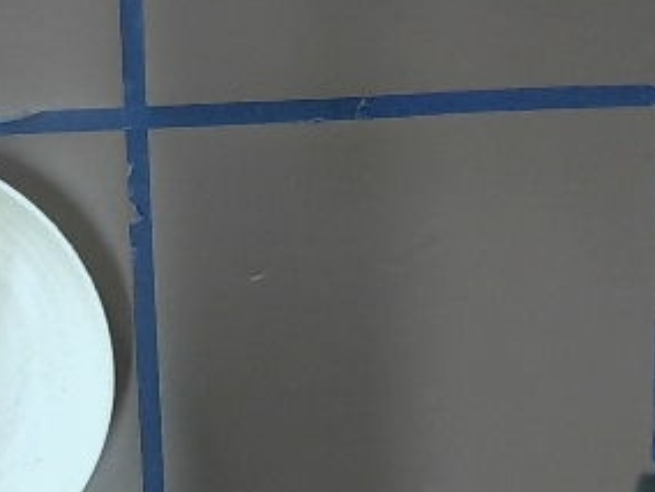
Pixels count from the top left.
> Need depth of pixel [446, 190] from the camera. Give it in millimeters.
about 487 mm
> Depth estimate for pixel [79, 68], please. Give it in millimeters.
about 456 mm
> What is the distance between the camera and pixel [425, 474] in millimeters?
about 506 mm
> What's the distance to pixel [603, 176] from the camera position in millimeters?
about 496 mm
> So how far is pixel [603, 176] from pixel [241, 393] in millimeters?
about 189 mm
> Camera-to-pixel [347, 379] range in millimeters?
about 494 mm
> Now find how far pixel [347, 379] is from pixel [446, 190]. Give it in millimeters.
about 96 mm
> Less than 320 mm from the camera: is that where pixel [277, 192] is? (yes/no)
no
